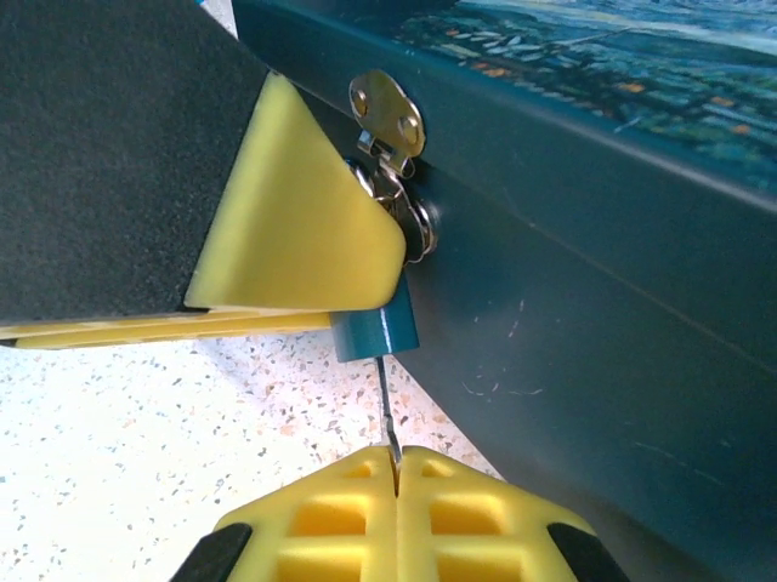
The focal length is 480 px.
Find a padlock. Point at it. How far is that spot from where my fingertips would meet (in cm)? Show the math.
Where the fingertips would meet: at (397, 472), depth ≈ 9.3 cm
Padlock: at (374, 331), depth ≈ 8.7 cm
Forward = object depth − fingertip depth = 8.7 − 9.3 = -0.6 cm
Right of the fingertips ≈ -0.4 cm
Down from the fingertips ≈ -2.8 cm
Total distance = √(forward² + right² + down²) = √((-0.6)² + (-0.4)² + (-2.8)²) = 2.9 cm
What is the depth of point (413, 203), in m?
0.093
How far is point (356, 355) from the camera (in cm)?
8.9
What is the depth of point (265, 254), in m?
0.065
